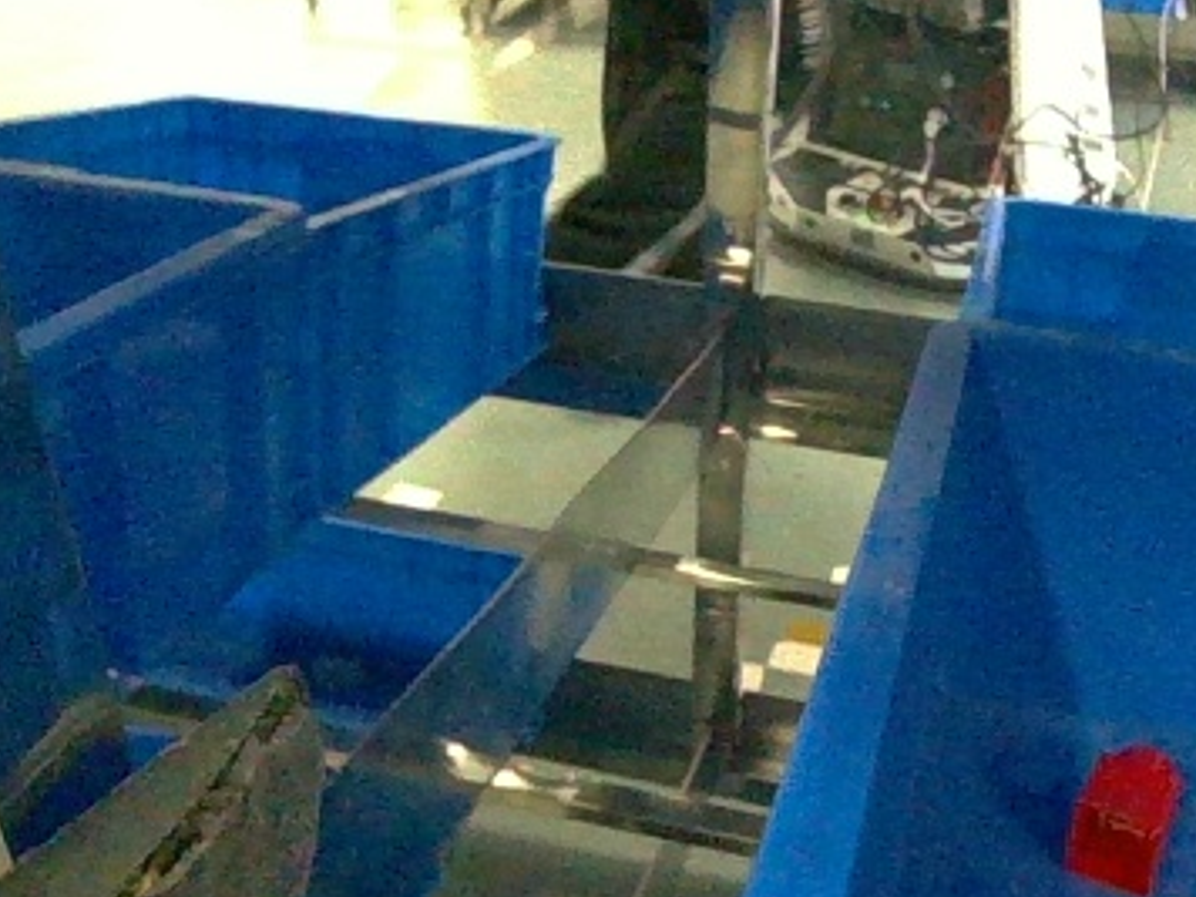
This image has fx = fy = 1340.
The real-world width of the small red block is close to 3.4 cm.
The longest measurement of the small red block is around 5.7 cm.
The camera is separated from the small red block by 48.2 cm.
